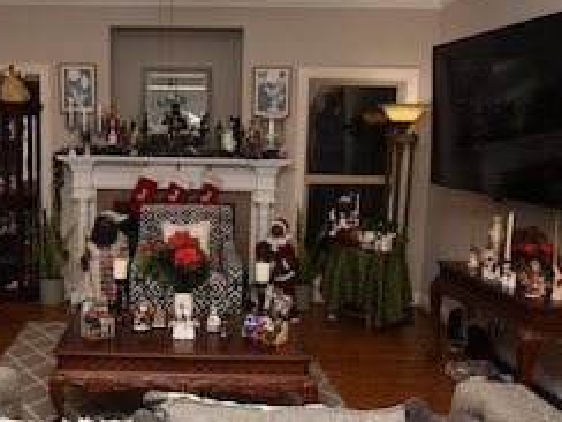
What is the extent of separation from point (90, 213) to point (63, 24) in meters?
1.64

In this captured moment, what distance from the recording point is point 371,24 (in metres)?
6.23

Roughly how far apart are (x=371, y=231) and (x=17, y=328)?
282 cm

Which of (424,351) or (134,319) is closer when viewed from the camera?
(134,319)

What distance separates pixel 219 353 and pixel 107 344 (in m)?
0.55

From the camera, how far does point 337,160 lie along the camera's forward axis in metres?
6.40

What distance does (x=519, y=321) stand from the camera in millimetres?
3653

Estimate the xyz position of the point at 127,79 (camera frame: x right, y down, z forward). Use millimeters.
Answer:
(-1526, -1284, 6772)

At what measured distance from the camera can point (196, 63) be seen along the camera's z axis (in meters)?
6.86

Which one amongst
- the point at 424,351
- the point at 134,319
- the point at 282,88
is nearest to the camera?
the point at 134,319

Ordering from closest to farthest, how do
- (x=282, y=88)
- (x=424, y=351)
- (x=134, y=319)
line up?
(x=134, y=319) → (x=424, y=351) → (x=282, y=88)

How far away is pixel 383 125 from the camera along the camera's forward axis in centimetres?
637

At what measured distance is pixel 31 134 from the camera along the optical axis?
5.77 metres

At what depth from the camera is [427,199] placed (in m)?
6.46

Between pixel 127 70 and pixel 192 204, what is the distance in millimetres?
1965

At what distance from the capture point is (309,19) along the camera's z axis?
242 inches

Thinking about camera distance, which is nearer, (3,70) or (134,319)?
(134,319)

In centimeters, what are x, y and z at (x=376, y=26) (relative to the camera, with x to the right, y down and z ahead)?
(75, -154, 624)

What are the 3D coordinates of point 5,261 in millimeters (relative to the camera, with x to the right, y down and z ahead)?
(-2405, 437, 5749)

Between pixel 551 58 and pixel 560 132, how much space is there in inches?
14.7

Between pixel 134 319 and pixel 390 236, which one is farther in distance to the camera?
pixel 390 236

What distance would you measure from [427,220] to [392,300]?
4.01 ft

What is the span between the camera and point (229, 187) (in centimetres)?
601
